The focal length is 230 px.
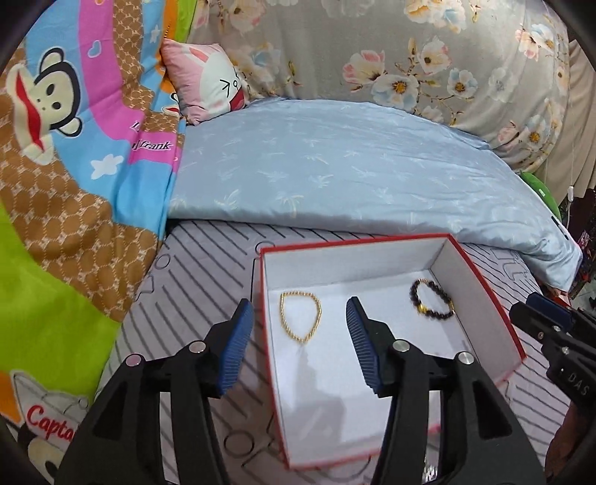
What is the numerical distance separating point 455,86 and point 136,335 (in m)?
1.303

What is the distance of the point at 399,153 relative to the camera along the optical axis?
512mm

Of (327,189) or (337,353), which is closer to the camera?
(337,353)

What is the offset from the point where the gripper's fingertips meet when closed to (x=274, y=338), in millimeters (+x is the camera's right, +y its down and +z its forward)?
(-23, 58, 78)

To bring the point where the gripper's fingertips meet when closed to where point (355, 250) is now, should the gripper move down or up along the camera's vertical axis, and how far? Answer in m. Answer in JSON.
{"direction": "up", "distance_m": 0.026}

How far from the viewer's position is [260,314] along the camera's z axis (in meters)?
0.227

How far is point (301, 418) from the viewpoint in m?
0.152

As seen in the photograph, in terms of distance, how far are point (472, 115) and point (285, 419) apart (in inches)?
50.90

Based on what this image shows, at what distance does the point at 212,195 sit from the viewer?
32.0cm

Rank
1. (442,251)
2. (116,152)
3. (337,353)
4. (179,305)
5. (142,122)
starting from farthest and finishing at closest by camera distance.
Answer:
(142,122), (116,152), (442,251), (179,305), (337,353)

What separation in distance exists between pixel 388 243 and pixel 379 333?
0.164 metres

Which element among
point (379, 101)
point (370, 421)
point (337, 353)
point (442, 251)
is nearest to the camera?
point (370, 421)

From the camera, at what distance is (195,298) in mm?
233

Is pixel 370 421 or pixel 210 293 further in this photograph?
pixel 210 293

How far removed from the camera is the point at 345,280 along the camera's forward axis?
259 mm

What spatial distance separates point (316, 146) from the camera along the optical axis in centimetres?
48.6

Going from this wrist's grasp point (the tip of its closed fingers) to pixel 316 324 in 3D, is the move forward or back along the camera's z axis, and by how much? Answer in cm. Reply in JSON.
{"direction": "forward", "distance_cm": 9.0}

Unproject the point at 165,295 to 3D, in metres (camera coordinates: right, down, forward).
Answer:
(-0.155, 0.062, 0.231)

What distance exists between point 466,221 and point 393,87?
32.03 inches

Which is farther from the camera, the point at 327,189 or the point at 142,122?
the point at 142,122

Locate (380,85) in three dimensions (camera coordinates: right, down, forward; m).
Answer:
(0.363, -0.688, 0.787)

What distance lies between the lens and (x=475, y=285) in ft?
0.653

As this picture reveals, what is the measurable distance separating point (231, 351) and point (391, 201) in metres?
0.331

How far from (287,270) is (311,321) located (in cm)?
5.8

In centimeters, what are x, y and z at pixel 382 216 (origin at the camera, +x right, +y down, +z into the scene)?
(11.9, -3.7, 30.7)

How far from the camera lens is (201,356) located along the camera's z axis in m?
0.069

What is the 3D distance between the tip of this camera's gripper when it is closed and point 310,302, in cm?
11.5
